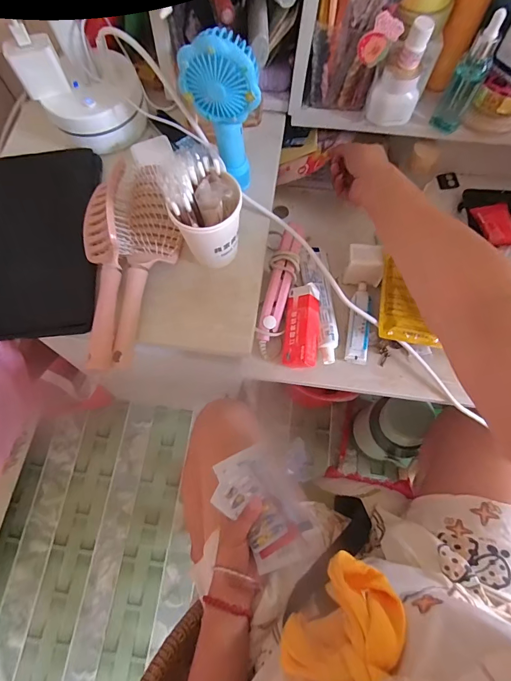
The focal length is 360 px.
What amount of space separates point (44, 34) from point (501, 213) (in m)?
0.61

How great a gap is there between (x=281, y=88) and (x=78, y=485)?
3.521 ft

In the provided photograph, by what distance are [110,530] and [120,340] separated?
84.1cm

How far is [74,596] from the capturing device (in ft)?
3.12

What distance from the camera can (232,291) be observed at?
1.361 ft

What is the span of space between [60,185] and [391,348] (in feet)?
1.69

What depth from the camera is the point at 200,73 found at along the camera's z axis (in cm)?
34.6

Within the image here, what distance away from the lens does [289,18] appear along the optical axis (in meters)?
0.40

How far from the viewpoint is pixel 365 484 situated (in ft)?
1.97

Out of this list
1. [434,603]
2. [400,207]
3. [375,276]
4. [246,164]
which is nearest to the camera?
[434,603]

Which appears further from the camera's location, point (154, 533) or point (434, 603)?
point (154, 533)

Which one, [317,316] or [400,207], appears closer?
[400,207]

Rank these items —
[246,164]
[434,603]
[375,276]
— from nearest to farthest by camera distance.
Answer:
1. [434,603]
2. [246,164]
3. [375,276]

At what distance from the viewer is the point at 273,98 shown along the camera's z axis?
1.584 feet

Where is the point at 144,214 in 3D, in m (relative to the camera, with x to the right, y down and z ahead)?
(-0.126, -0.142, 0.411)

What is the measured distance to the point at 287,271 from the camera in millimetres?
486

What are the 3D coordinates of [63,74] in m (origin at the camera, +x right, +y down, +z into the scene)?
(-0.225, -0.312, 0.426)

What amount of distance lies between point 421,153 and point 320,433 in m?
0.76

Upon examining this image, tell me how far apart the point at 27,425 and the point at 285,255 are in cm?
91.3

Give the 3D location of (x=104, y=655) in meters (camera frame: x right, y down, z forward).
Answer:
(-0.376, 0.782, 0.902)

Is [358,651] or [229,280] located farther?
[229,280]

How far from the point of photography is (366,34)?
40.3 centimetres

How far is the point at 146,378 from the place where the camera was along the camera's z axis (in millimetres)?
1101
